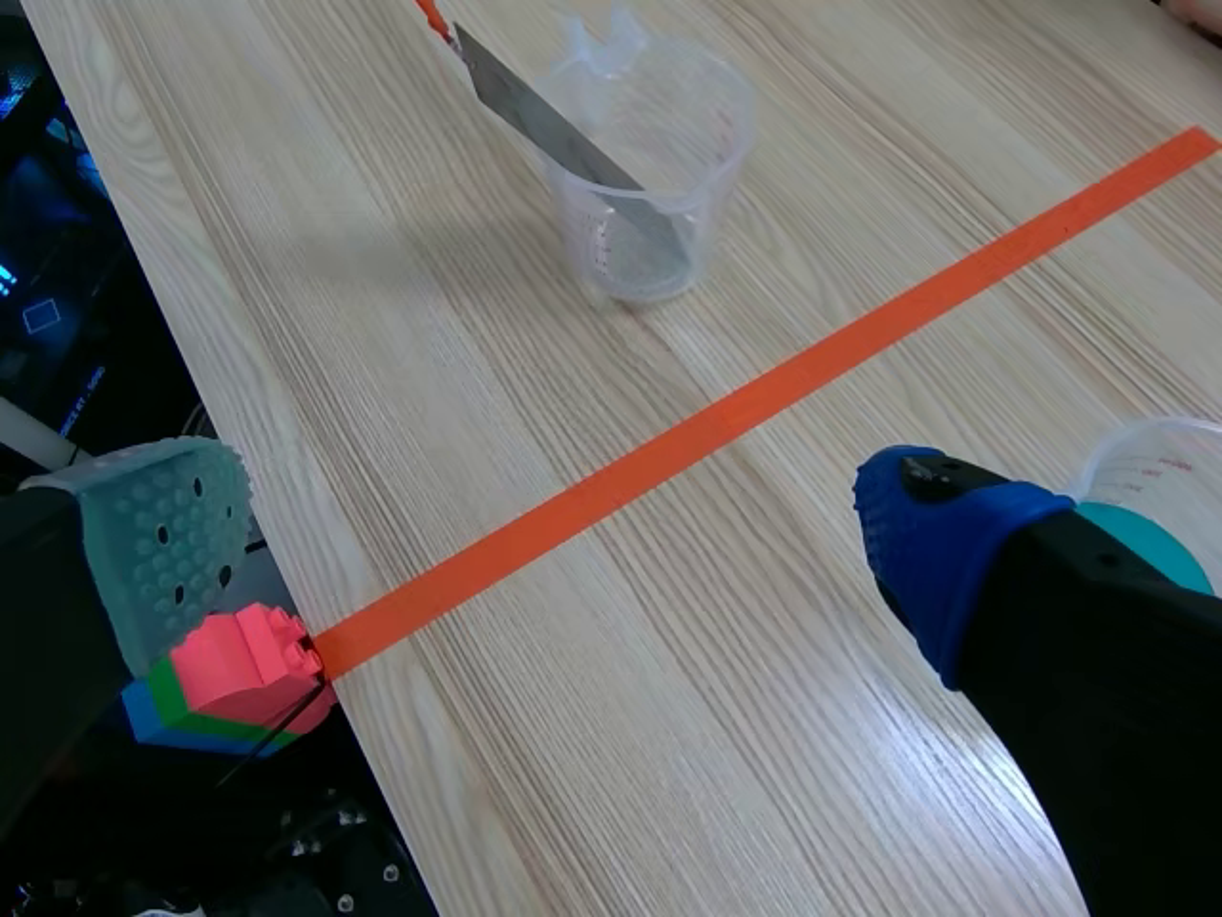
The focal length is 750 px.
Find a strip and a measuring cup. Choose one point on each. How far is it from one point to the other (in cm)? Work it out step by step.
Strip: pixel (503, 553), depth: about 32.2 cm
Measuring cup: pixel (669, 109), depth: about 35.2 cm
Gap in the image plane: about 21.8 cm
Depth gap = 35.2 - 32.2 = 3.0 cm
Straight-line distance = sqrt(gap in the image plane^2 + depth gap^2) = sqrt(21.8^2 + 3.0^2) = 22.0 cm
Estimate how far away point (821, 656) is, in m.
0.304
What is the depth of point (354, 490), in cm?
33.5
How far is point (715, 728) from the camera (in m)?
0.293
